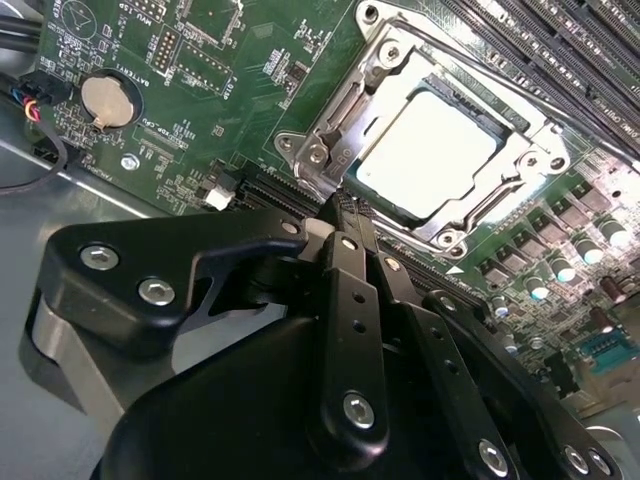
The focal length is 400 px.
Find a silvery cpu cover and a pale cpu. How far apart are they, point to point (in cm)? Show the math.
Silvery cpu cover: pixel (520, 161), depth ≈ 15.2 cm
Pale cpu: pixel (425, 150), depth ≈ 15.0 cm
Offset across the image ≈ 3.7 cm
Depth offset = 15.2 - 15.0 = 0.2 cm
Straight-line distance = √(offset across the image² + depth offset²) = √(3.7² + 0.2²) = 3.7 cm
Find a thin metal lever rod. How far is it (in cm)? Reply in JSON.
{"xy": [470, 65], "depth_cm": 13.7}
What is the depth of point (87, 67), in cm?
14.9
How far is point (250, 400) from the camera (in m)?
0.064
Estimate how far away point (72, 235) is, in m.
0.072
